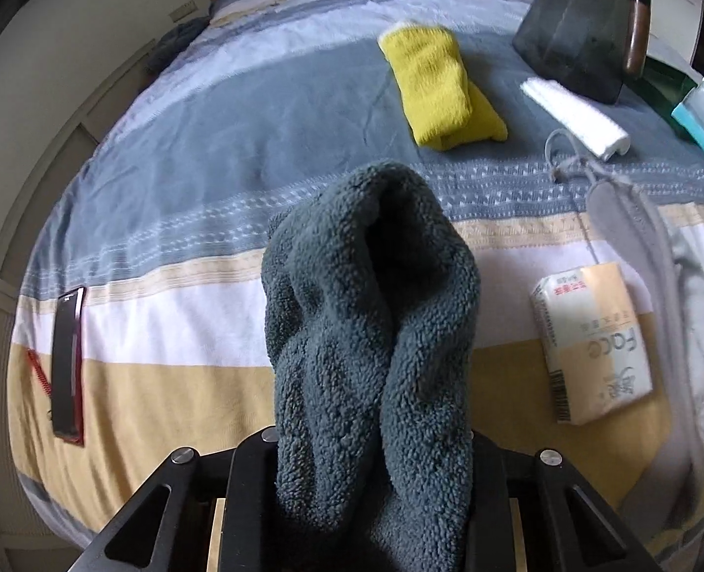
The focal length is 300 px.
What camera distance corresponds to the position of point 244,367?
0.166 meters

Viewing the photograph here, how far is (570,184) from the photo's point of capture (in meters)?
0.169

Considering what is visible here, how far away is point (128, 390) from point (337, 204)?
0.753 feet

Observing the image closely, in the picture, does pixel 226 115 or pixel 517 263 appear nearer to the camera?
pixel 517 263

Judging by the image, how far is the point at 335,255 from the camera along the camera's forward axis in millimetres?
64

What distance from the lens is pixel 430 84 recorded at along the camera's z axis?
185mm

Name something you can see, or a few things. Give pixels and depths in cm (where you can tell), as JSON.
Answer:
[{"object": "dark smoky plastic container", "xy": [585, 28]}, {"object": "dark phone", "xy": [67, 363]}, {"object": "tissue pack", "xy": [594, 342]}, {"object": "small white folded cloth", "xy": [575, 111], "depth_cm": 16.2}, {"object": "yellow folded cloth", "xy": [434, 86], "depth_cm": 18.4}, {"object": "grey hoodie", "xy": [668, 284]}]

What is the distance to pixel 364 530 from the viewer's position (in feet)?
0.189

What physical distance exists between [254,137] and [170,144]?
159mm

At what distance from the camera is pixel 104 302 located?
0.228 meters

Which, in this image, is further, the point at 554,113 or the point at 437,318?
the point at 554,113

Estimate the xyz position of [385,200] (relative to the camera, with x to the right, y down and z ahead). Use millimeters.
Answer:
(8, -20, 70)

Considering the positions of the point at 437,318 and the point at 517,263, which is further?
the point at 517,263

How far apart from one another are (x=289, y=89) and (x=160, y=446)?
365 mm

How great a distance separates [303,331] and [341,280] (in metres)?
0.022

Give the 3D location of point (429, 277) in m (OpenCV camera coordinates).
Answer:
(0.019, -0.002, 0.072)

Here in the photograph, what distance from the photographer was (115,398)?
183 mm

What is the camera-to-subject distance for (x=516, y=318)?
0.474ft
